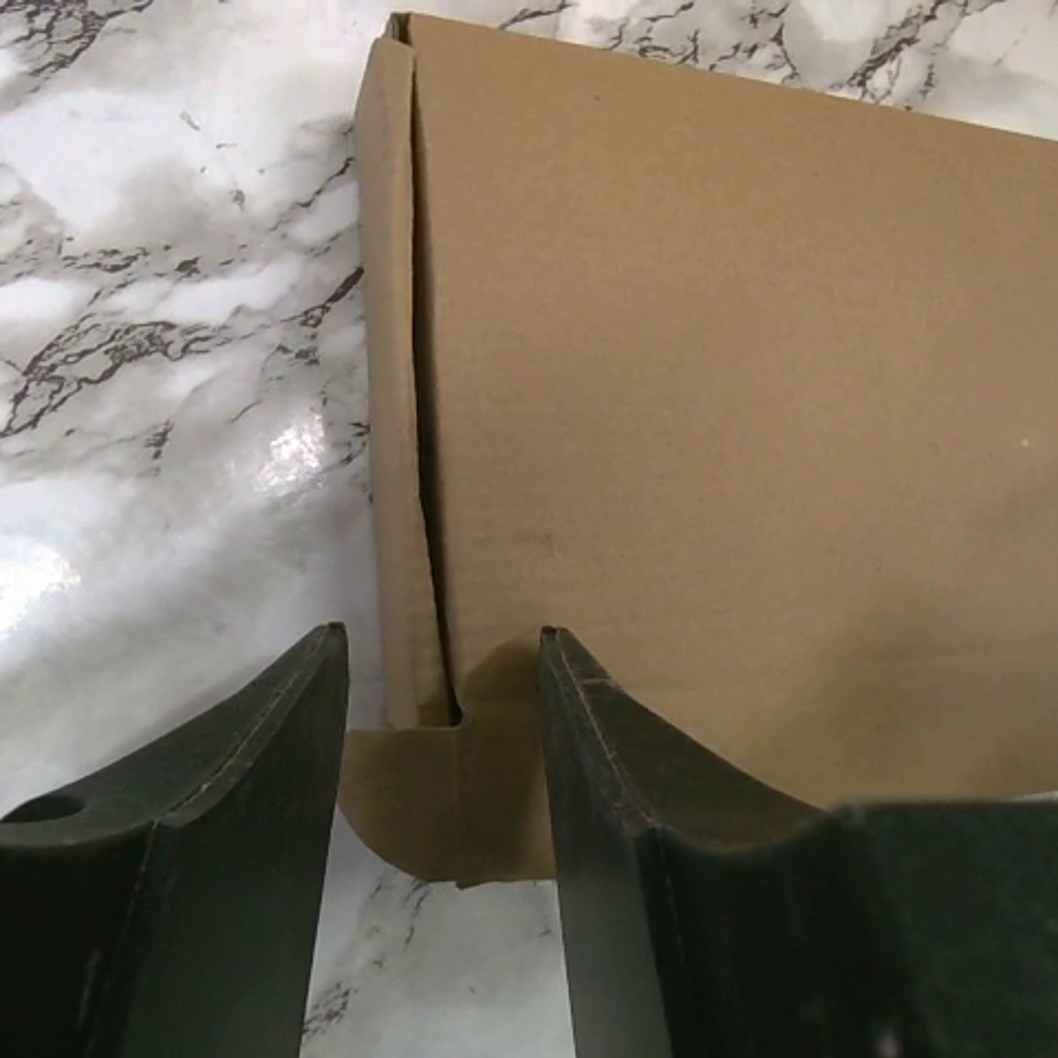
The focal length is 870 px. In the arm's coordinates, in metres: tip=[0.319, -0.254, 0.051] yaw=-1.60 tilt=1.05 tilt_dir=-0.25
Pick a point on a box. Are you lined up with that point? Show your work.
Box: at (759, 386)
Going straight down, the gripper lands at: (438, 648)
Gap right in the image ≈ 0.068 m
Gap up in the image ≈ 0.054 m
Image right, in the arm's axes = (cos(yaw), sin(yaw)) = (cos(-1.60), sin(-1.60)) = (-0.029, -1.000)
Image up, in the arm's axes = (-sin(yaw), cos(yaw)) = (1.000, -0.029)
Move = gap right × image right + gap up × image up = 0.068 × (-0.029, -1.000) + 0.054 × (1.000, -0.029) = (0.052, -0.070) m
New position = tip + move = (0.319, -0.254) + (0.052, -0.070) = (0.371, -0.324) m
Distance to move = √(0.052² + (-0.070)²) = 0.087 m
Lined up (within 0.02 m)? 0.087 ≥ 0.02, so no
